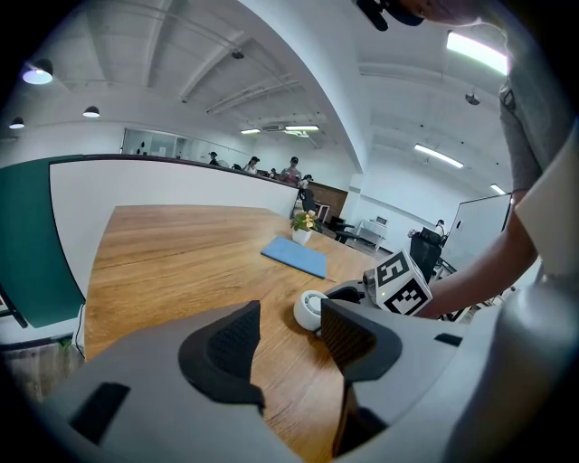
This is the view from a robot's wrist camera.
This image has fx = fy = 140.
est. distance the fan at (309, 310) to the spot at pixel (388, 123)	438.2 centimeters
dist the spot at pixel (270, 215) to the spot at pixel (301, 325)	81.6 centimeters
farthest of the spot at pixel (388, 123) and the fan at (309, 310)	the spot at pixel (388, 123)
